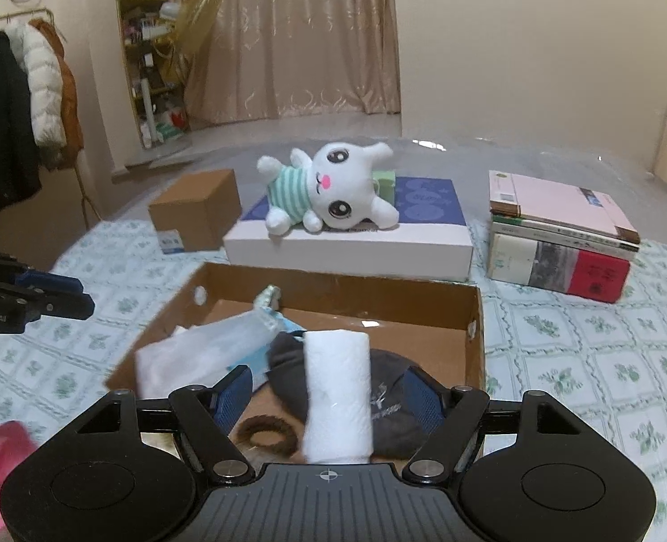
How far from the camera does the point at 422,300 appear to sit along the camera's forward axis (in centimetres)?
35.5

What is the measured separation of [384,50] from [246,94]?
0.898m

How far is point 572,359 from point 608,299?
0.511ft

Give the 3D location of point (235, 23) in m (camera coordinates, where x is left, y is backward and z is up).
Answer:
(0.599, -1.605, 1.556)

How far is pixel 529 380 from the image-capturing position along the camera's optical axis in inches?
11.47

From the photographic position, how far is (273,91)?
5.991ft

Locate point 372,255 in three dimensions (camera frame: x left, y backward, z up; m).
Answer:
(-0.053, -0.446, 0.020)

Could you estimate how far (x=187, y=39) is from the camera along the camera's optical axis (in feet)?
4.169

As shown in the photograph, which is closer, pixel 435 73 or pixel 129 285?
pixel 129 285

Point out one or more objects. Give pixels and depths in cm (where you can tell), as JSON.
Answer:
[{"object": "white rolled paper towel", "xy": [338, 394], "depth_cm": 24.9}, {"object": "shallow cardboard box", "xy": [342, 291], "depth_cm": 37.9}, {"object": "white plush bunny", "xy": [329, 193], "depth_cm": 43.0}, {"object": "dark cap", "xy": [387, 385], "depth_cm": 26.9}, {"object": "flat white box", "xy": [351, 246], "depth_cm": 44.7}, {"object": "brown hair tie", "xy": [266, 437]}]

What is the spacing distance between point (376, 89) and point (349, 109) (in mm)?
221

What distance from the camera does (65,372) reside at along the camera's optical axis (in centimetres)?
34.0

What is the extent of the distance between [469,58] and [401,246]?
99.7 centimetres

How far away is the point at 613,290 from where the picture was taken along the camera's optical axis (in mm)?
356

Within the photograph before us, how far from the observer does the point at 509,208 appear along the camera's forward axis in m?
0.395

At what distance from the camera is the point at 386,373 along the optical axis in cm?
27.6

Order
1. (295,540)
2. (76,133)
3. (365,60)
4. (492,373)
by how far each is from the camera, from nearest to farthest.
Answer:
(295,540) → (492,373) → (76,133) → (365,60)

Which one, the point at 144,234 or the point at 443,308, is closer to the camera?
the point at 443,308
